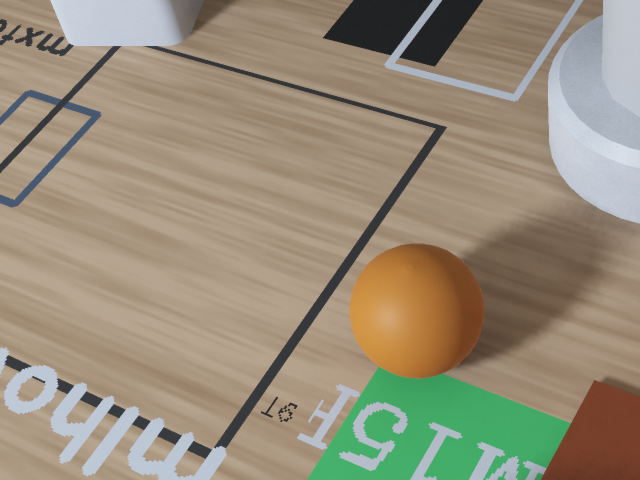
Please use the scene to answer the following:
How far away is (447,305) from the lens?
35.1 cm

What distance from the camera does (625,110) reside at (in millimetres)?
394

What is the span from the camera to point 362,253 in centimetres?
41.8

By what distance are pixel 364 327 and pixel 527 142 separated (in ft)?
0.402

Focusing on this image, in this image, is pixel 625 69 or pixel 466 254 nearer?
pixel 625 69

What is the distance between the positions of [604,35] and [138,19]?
21.2 centimetres

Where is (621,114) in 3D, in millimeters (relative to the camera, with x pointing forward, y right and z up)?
(393, 102, 42)

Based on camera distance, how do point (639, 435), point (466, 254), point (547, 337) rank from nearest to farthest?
1. point (639, 435)
2. point (547, 337)
3. point (466, 254)

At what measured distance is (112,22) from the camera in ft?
1.677

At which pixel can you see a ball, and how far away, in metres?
(416, 310), 0.349 metres

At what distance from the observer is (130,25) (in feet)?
1.675

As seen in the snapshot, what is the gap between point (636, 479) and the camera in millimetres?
340

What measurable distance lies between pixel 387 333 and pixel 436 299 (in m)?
0.018

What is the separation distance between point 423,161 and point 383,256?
8.8cm

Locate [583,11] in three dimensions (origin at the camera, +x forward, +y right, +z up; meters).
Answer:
(0.484, 0.110, 0.095)

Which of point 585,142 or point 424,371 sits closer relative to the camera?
point 424,371

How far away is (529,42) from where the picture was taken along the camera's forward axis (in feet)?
1.566

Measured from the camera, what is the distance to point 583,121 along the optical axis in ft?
1.292
